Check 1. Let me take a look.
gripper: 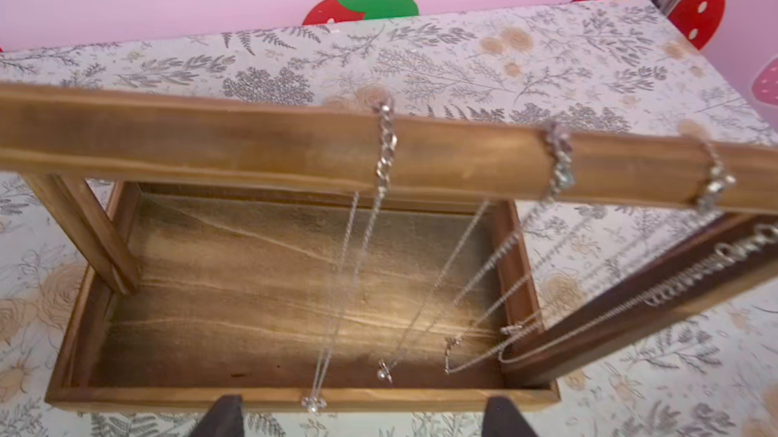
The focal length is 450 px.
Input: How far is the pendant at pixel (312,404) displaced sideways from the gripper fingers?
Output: Left by 3.9 centimeters.
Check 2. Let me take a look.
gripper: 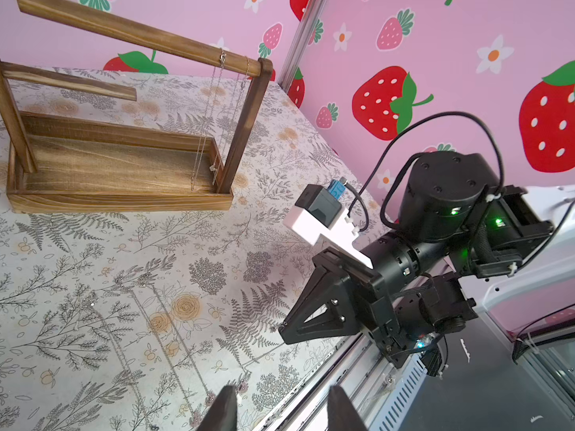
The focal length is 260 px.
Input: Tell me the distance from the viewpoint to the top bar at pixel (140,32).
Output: 26.3 centimeters.
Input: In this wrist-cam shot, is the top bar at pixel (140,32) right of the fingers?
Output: Nope.
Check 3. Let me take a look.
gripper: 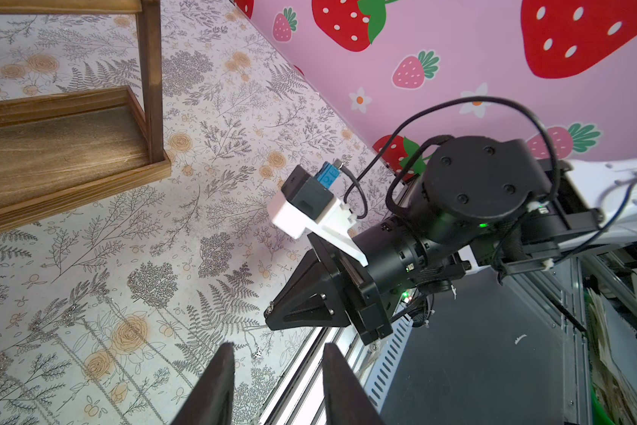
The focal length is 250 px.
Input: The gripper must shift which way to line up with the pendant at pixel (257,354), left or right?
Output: Left.
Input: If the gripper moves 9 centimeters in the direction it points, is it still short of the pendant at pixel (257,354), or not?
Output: Yep.
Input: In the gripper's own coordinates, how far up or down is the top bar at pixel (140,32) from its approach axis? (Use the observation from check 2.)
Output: Up by 14.5 centimeters.
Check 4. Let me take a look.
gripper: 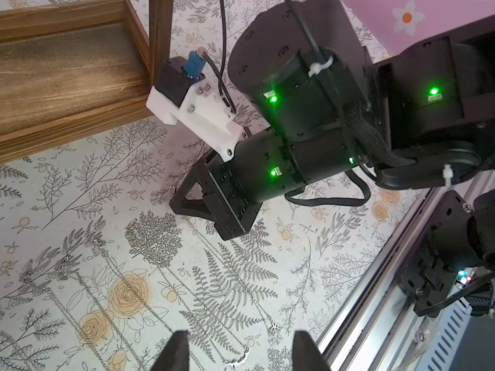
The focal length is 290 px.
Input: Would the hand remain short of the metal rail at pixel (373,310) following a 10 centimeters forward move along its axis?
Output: Yep.
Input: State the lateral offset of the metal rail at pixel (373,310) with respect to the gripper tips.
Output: Right by 16.2 centimeters.
